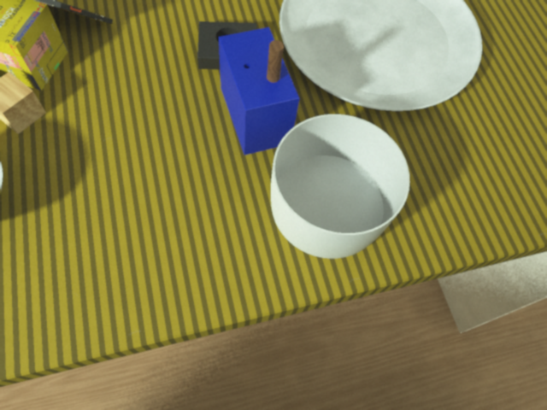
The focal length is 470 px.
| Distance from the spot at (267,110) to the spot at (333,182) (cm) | 10.2 |
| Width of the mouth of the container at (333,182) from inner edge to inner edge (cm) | 11.4 |
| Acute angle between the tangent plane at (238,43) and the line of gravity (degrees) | 90 |
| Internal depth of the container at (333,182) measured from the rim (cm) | 6.4 |
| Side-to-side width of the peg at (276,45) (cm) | 1.2 |
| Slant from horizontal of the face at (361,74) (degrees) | 0 |
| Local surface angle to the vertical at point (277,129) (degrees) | 0 |
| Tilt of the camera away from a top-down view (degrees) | 25 |
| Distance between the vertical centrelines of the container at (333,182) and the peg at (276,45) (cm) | 10.7 |
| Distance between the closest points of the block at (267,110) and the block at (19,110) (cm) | 18.1 |
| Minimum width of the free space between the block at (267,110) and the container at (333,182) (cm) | 1.8 |
